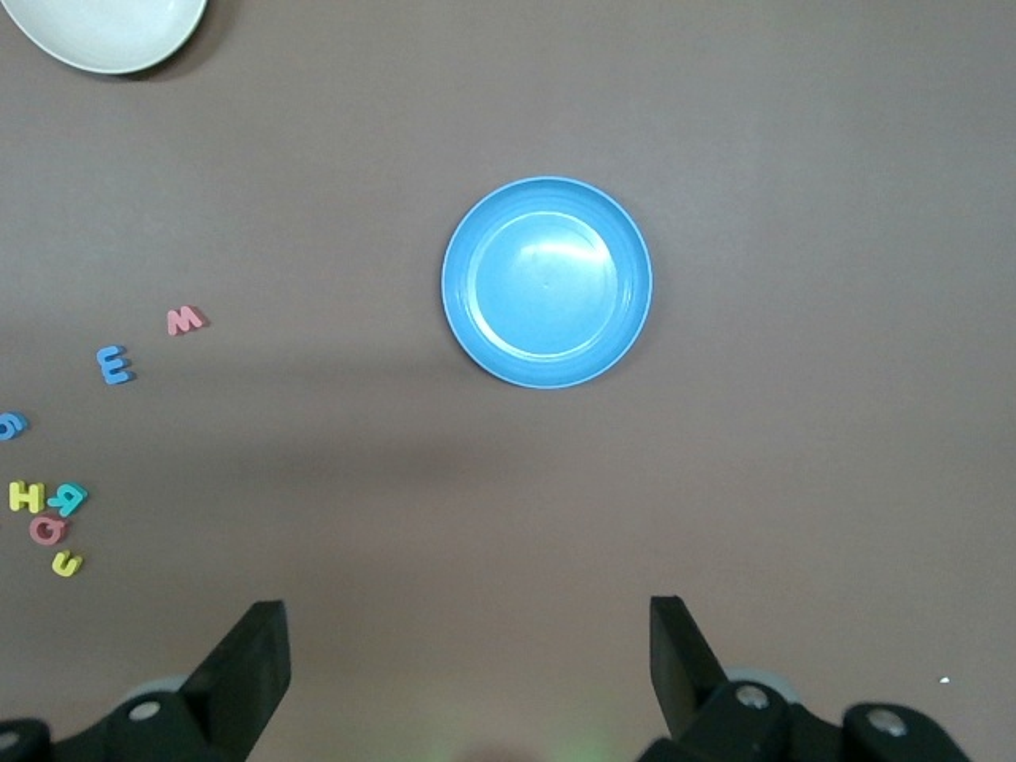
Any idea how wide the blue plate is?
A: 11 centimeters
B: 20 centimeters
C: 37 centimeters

B

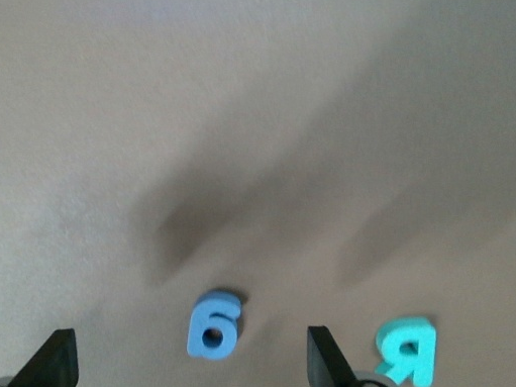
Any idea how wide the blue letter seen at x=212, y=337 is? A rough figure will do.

2 centimeters

